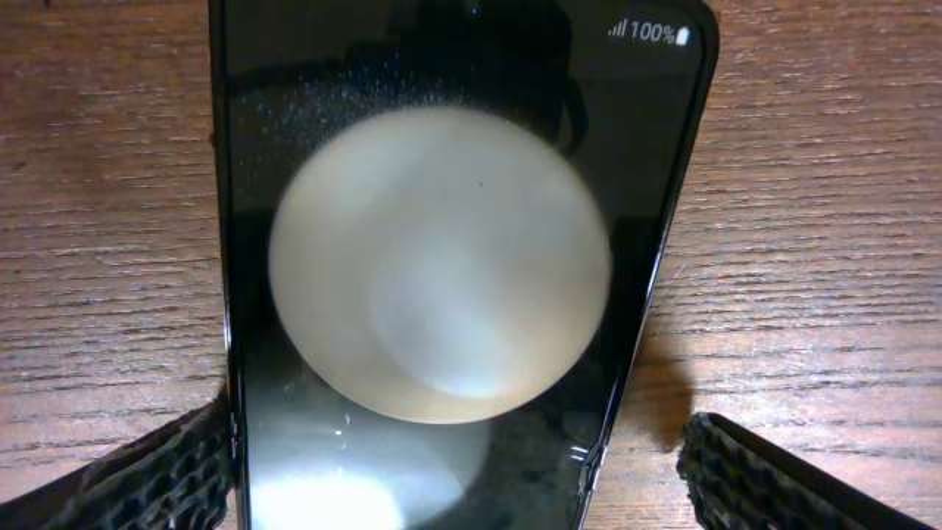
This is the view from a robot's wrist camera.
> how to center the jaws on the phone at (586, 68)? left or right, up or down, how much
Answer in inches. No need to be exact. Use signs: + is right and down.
(1, -3)
